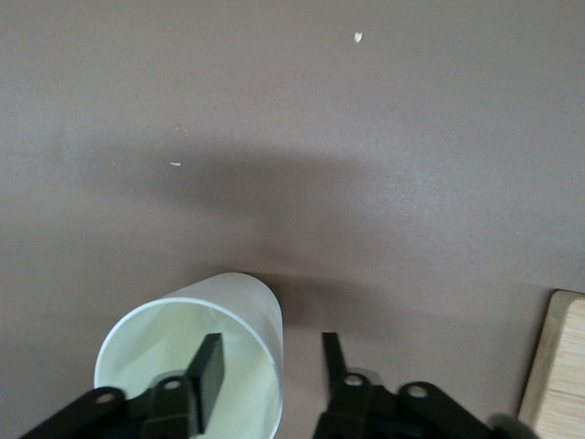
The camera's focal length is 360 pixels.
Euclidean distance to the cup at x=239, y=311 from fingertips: 3.5 centimetres
